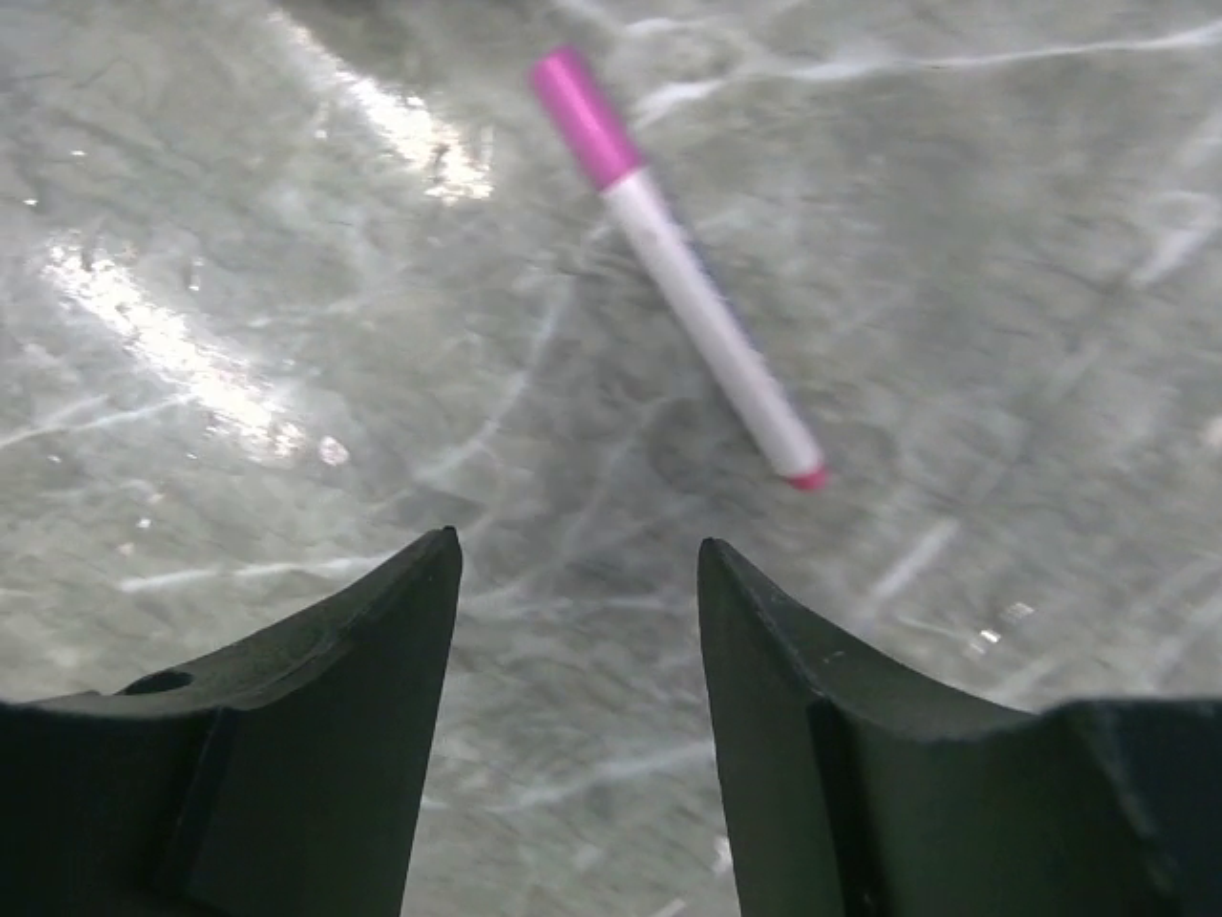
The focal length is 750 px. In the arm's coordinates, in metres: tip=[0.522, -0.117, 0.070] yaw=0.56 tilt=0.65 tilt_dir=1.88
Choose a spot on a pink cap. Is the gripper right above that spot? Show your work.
Pink cap: pixel (592, 128)
Spot straight below the gripper: (552, 482)
Gap right in the image ≈ 0.009 m
Gap up in the image ≈ 0.085 m
Image right, in the arm's axes = (cos(yaw), sin(yaw)) = (cos(0.56), sin(0.56)) = (0.847, 0.531)
Image up, in the arm's axes = (-sin(yaw), cos(yaw)) = (-0.531, 0.847)
Move = gap right × image right + gap up × image up = 0.009 × (0.847, 0.531) + 0.085 × (-0.531, 0.847) = (-0.038, 0.077) m
New position = tip + move = (0.522, -0.117) + (-0.038, 0.077) = (0.484, -0.040) m
Length of the move = √((-0.038)² + 0.077²) = 0.086 m
Lined up (within 0.02 m)? 0.086 ≥ 0.02, so no
